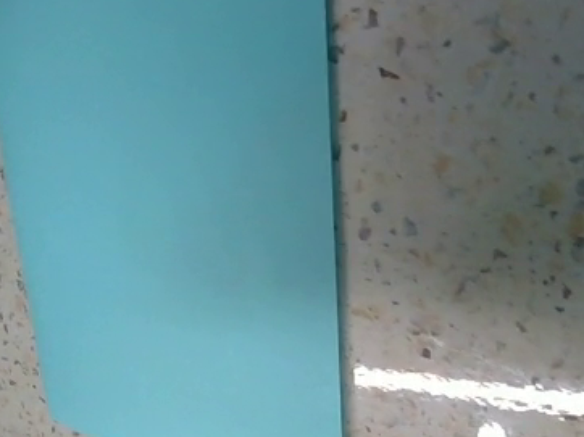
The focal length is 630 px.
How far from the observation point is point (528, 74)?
0.344ft

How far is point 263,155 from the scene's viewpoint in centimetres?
13.7

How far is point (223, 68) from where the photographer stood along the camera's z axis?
0.453 feet

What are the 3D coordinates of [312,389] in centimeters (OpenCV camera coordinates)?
(0.5, 3.9, 14.1)

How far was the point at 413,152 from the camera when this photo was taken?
118 mm

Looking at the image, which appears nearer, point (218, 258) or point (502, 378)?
point (502, 378)

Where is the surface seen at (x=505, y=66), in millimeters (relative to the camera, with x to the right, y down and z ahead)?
(36, -26, 107)

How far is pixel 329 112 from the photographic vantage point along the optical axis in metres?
0.13

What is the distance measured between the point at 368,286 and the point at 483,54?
0.05m

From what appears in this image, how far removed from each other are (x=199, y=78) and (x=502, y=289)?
78 millimetres

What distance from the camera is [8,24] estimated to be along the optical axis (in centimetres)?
17.1

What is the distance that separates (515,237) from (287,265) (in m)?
0.05

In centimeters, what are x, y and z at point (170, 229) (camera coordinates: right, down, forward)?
(-2.9, 0.3, 15.5)

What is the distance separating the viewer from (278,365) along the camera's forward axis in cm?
14.5

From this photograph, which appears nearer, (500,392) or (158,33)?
(500,392)

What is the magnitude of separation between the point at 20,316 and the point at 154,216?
0.220 feet

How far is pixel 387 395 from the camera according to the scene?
0.13 meters

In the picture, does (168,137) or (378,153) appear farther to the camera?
(168,137)

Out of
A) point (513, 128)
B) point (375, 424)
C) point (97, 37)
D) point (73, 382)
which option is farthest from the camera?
point (73, 382)

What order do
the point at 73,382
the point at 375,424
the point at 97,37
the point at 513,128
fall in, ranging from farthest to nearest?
the point at 73,382 → the point at 97,37 → the point at 375,424 → the point at 513,128

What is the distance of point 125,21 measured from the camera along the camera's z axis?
15.0cm

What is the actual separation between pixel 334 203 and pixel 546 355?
0.05 m

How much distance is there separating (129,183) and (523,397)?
0.10 metres
